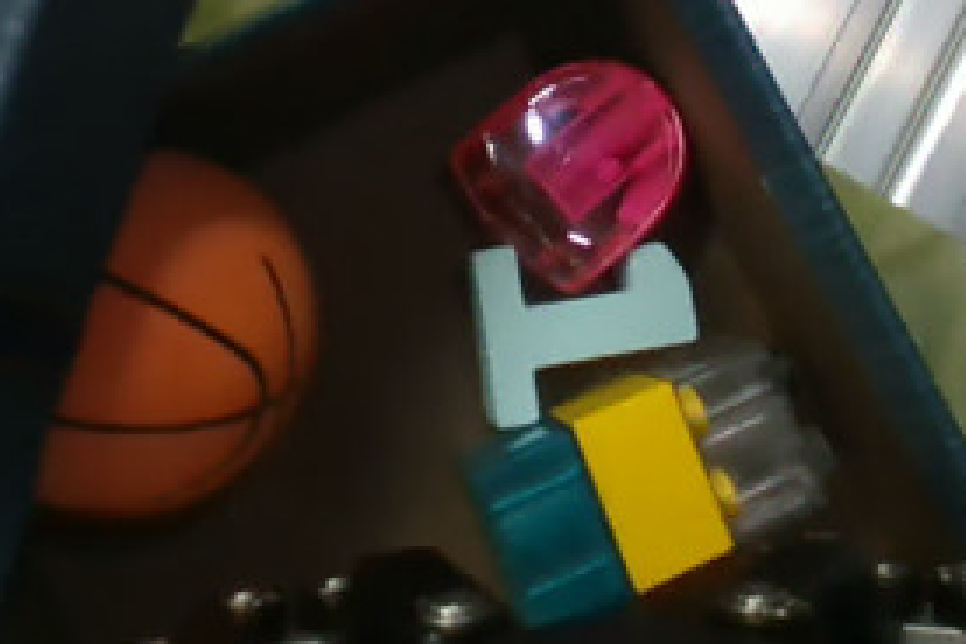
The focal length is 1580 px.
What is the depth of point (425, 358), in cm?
30.2
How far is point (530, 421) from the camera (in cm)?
28.7
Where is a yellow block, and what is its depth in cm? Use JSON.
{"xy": [621, 418], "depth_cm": 27.4}
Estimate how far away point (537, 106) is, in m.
0.294
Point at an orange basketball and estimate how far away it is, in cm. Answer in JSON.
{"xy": [194, 362], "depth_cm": 24.1}
